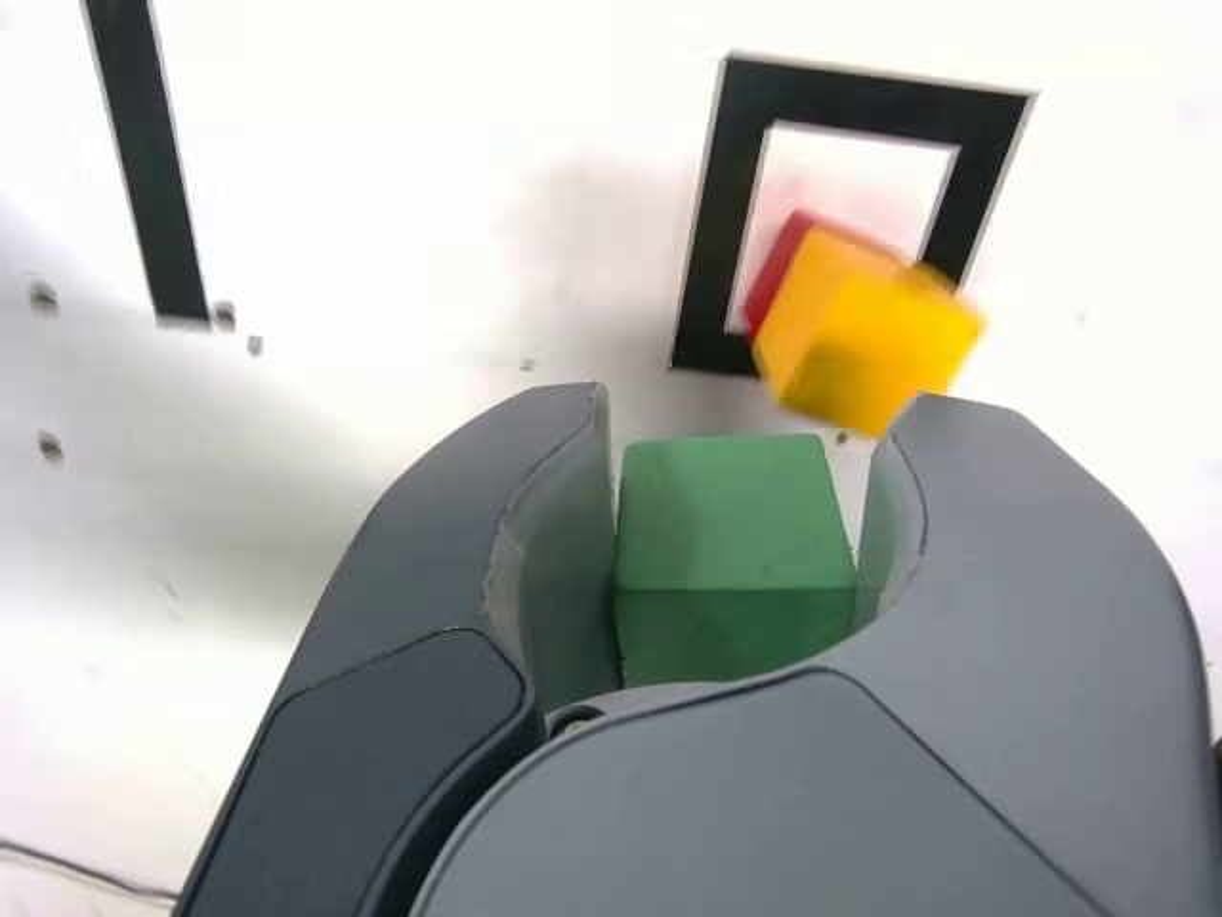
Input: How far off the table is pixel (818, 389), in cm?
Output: 8.8 cm
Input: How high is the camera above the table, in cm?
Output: 25.5 cm
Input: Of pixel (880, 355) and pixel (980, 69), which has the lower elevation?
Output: pixel (980, 69)
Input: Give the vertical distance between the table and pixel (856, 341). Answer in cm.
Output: 8.8 cm
